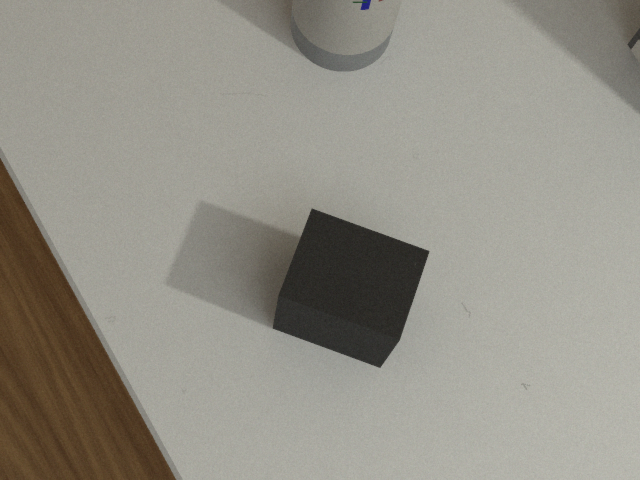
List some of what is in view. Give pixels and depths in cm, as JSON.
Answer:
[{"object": "block", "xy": [349, 288], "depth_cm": 36.2}]

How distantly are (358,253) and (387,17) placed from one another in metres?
0.104

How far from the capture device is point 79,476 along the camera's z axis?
968 millimetres

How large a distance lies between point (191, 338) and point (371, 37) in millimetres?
140

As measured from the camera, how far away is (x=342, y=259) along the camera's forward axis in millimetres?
365

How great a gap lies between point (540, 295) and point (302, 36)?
0.474 ft

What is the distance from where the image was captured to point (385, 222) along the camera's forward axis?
0.423 meters

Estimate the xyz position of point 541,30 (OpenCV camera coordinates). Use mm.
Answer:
(98, -92, 458)

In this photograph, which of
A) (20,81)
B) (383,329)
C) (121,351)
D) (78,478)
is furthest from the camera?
(78,478)

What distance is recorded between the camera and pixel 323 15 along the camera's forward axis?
1.329 feet

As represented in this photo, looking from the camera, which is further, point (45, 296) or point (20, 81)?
point (45, 296)

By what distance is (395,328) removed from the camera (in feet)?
1.178

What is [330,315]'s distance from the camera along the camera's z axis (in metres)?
0.359

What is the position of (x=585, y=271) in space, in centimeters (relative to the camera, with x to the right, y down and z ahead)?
(10.8, 1.3, 42.4)

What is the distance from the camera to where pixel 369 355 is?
0.392 metres

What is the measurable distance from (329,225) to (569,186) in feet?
0.401

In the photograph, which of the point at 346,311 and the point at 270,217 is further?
the point at 270,217

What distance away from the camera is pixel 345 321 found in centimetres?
36.0
